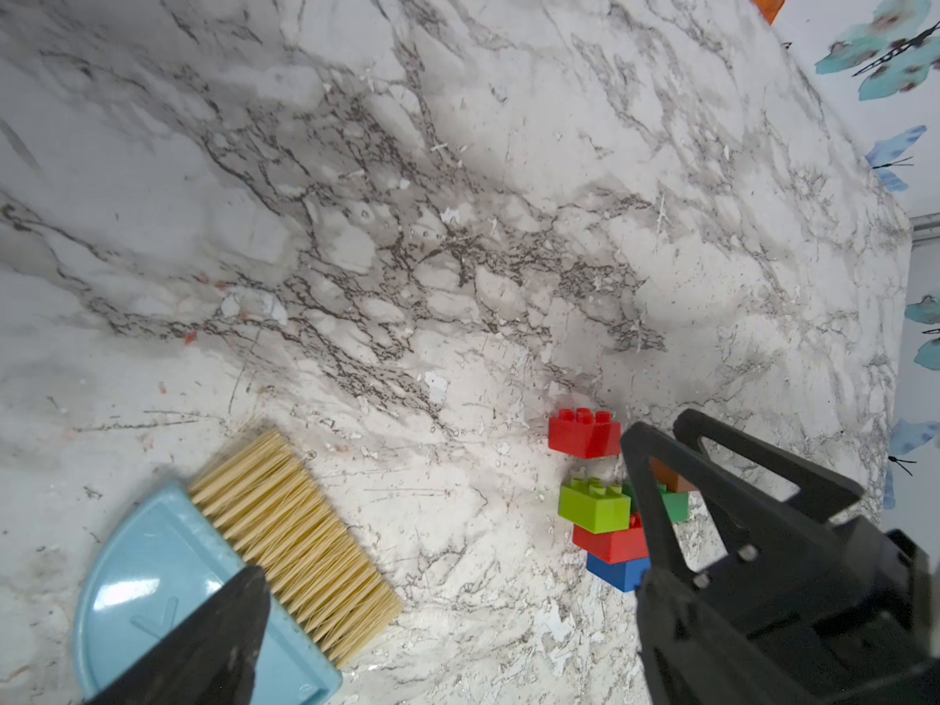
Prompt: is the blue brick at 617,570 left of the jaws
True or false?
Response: False

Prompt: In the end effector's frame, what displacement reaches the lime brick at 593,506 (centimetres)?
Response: Right by 8.7 cm, down by 9.5 cm, forward by 11.5 cm

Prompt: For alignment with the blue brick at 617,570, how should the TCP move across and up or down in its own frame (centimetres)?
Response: Right by 10.9 cm, down by 14.1 cm

